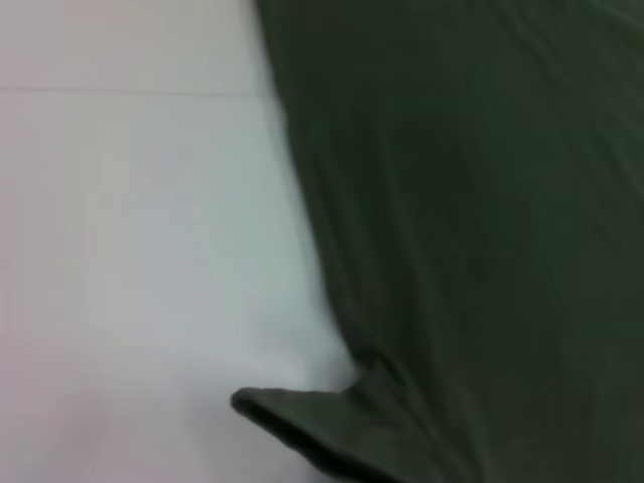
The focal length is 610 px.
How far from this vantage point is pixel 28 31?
0.347 metres

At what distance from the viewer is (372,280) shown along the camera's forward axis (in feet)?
1.114

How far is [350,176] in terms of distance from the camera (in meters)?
0.369

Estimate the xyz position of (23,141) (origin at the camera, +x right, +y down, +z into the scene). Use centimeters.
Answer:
(-14.9, -5.3, 31.6)

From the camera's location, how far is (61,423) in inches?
10.39

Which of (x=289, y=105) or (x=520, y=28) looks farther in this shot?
(x=520, y=28)

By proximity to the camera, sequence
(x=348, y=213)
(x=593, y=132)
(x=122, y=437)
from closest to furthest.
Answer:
(x=122, y=437), (x=348, y=213), (x=593, y=132)

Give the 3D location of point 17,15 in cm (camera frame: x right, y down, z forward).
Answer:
(-16.8, -13.0, 34.9)

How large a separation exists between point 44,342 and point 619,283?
1.105 ft

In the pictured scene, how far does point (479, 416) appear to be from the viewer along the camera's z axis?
1.052 feet

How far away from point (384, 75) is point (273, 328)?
0.653 feet

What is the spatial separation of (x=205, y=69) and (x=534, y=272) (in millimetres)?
235

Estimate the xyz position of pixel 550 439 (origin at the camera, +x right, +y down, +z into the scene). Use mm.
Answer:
(125, 104, 329)

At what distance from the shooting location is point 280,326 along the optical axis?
314mm

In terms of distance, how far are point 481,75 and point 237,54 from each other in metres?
0.178

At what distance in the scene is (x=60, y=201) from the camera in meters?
0.308

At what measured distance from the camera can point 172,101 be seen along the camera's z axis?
0.356 meters

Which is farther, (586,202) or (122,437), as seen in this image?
(586,202)

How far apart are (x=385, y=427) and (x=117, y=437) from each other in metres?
0.126

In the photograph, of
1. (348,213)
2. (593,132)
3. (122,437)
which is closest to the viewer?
(122,437)

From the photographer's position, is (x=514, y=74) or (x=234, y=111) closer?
(x=234, y=111)

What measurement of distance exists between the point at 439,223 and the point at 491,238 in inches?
1.39

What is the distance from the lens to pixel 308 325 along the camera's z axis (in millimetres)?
319
